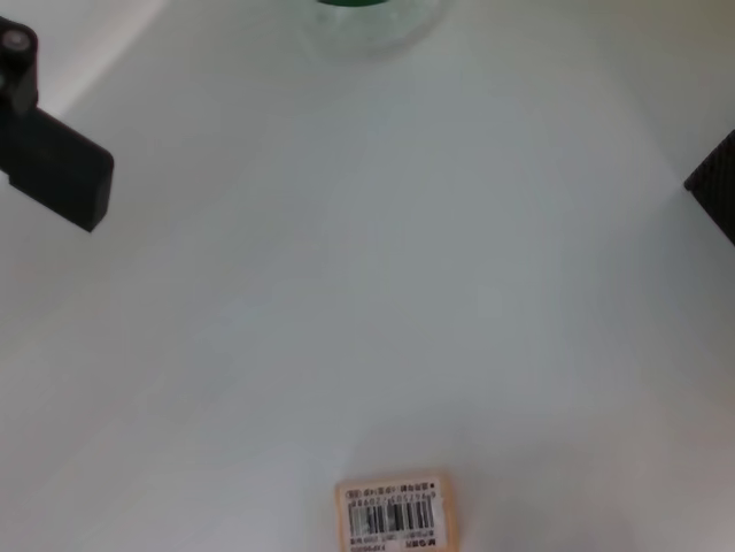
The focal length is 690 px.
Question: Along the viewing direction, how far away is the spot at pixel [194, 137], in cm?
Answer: 22.9 cm

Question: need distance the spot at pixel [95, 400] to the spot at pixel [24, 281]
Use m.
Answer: 0.046 m

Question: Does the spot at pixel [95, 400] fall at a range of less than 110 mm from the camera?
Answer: no

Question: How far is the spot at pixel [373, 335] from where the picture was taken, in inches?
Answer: 8.2 in

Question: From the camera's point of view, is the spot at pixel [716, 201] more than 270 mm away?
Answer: no

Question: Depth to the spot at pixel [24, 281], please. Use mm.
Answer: 220 mm

